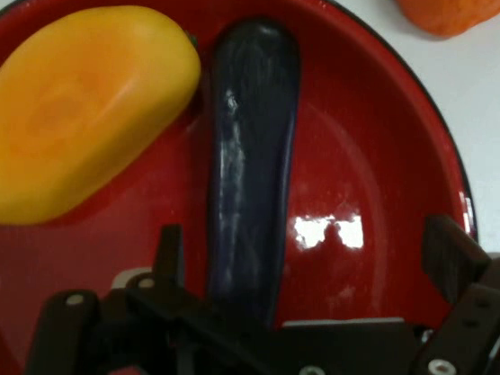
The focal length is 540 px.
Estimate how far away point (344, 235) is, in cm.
24.3
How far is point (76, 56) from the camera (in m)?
0.201
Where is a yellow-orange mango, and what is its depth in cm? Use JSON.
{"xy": [60, 120], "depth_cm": 19.8}
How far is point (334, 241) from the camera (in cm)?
24.3
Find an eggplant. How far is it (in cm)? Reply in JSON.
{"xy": [253, 138], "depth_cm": 21.9}
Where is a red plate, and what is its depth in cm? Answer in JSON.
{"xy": [374, 138], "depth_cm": 23.7}
